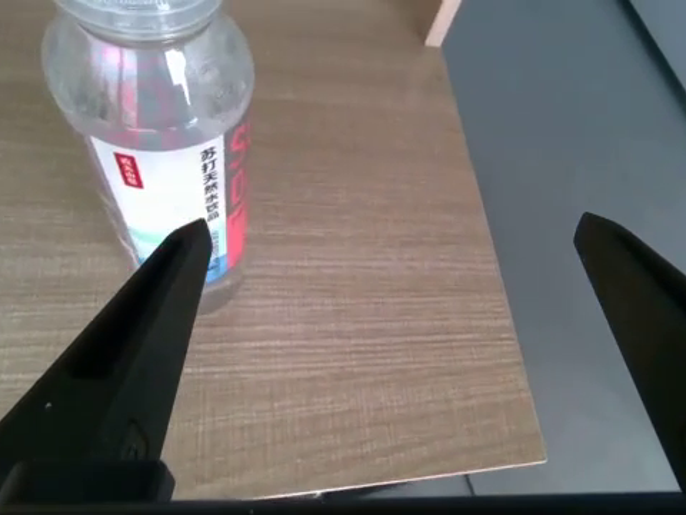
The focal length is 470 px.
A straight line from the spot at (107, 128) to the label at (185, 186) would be 1.2 in long.
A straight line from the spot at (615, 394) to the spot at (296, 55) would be 49.0 in long.
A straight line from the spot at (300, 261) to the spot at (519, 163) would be 53.3 in long.
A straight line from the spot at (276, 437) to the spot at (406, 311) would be 4.2 in long.
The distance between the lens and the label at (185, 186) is 5.7 in.
